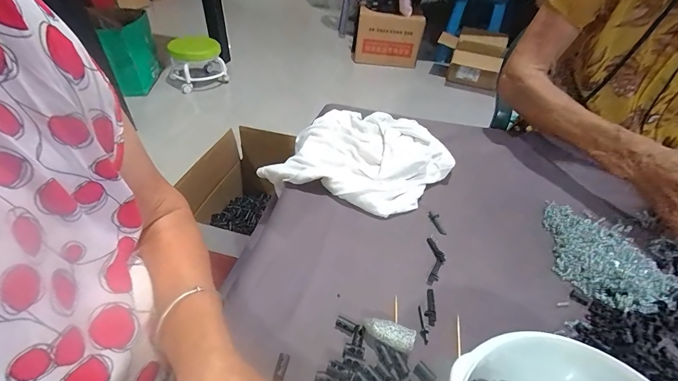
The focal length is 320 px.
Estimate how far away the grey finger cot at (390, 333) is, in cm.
29.0
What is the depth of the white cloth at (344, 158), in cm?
47.6
